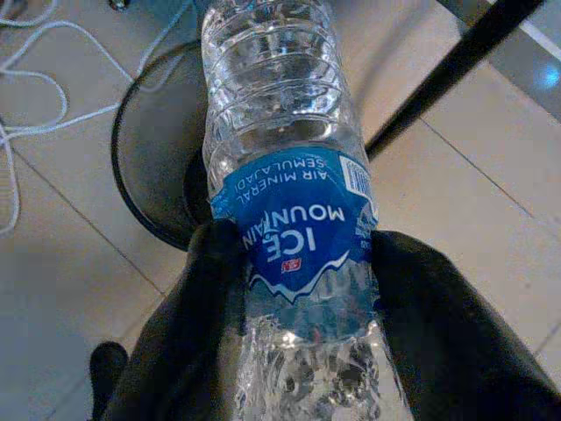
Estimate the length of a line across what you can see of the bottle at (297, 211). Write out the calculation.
Actual size ~ 4.0 cm
Edges: (232, 219), (374, 202)
Size in pixels = sqrt((374 - 232)**2 + (219 - 202)**2) = 143 px
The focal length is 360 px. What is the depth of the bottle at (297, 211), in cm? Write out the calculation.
Distance = focal length * actual size / size in pixels = 360 * 4.0 / 143 = 10.1 cm
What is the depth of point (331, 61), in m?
0.13
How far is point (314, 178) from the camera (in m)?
0.09
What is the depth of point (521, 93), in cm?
70.6
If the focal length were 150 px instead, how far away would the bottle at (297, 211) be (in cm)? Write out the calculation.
Distance = focal length * actual size / size in pixels = 150 * 4.0 / 143 = 4.2 cm
